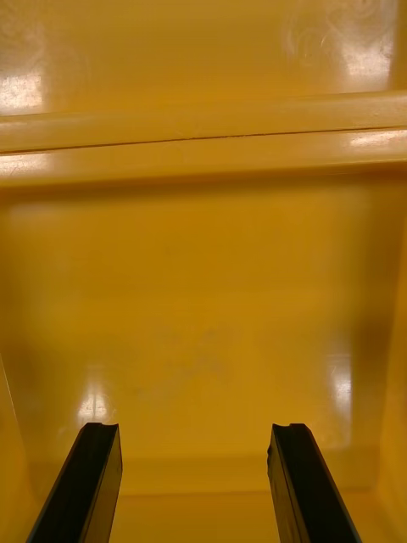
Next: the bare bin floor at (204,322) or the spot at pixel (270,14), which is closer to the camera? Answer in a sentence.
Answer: Of the bare bin floor at (204,322) and the spot at pixel (270,14), the camera is closer to the spot at pixel (270,14).
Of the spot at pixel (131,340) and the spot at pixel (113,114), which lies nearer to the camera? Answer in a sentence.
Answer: In the depth comparison of the spot at pixel (131,340) and the spot at pixel (113,114), the closer one is the spot at pixel (113,114).
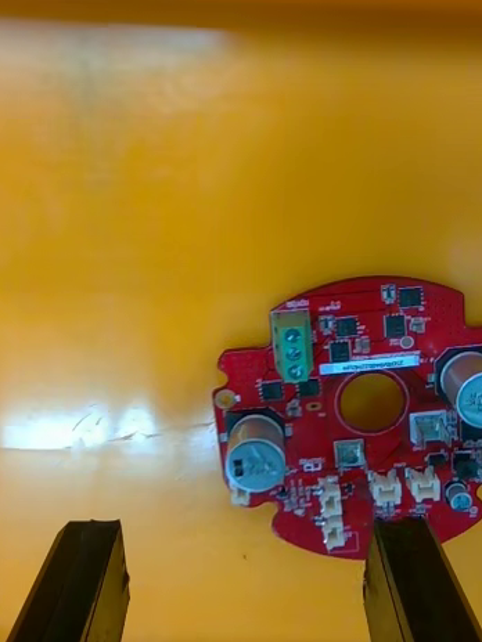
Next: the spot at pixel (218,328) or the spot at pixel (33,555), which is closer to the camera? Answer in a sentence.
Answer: Of the spot at pixel (218,328) and the spot at pixel (33,555), the camera is closer to the spot at pixel (218,328).
